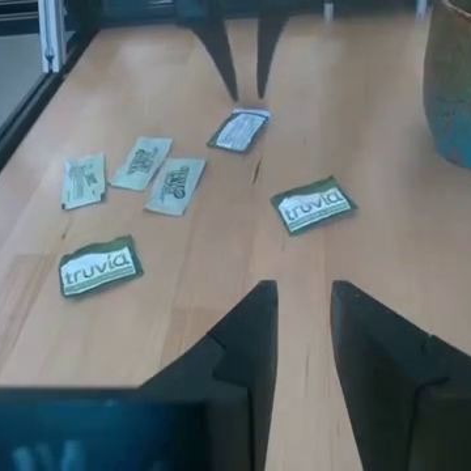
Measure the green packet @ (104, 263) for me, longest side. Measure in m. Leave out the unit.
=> 0.050
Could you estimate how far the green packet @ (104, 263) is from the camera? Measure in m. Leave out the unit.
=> 0.286
